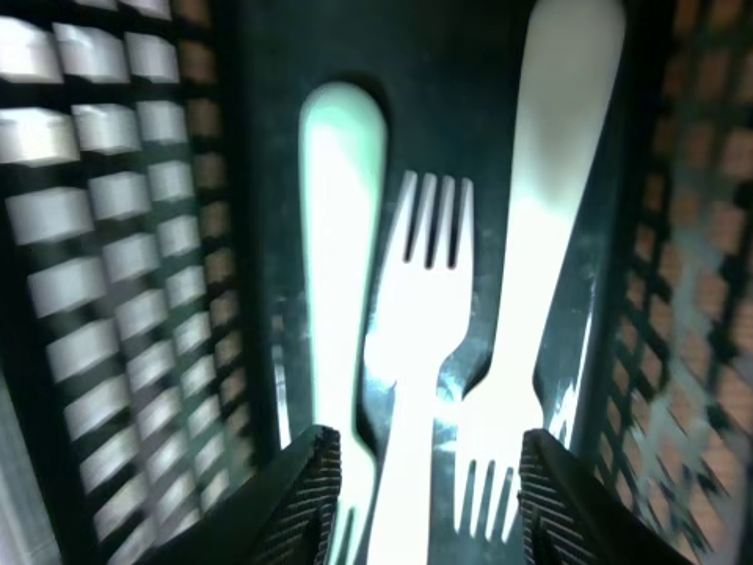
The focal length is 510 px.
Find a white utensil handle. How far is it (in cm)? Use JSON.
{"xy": [342, 126], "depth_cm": 13.0}
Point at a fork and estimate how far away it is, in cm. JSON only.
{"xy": [425, 292], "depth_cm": 14.8}
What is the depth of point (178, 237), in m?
0.114
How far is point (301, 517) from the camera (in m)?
0.084
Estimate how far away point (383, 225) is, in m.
0.142
